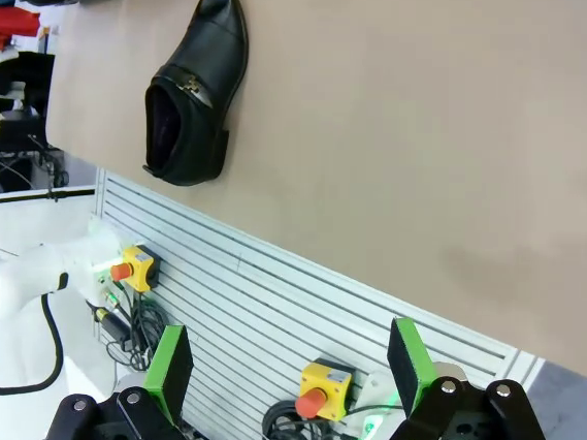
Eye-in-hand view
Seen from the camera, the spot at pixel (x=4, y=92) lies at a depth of 133 centimetres.
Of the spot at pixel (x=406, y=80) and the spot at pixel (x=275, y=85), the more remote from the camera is the spot at pixel (x=275, y=85).
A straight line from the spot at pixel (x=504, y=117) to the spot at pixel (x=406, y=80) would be 11 centimetres long.
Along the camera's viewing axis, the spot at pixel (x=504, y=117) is 31 centimetres out.
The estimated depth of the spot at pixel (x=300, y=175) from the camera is 43 centimetres.
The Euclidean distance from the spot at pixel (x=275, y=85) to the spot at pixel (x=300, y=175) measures 11 centimetres.
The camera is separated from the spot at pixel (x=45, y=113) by 250 centimetres.
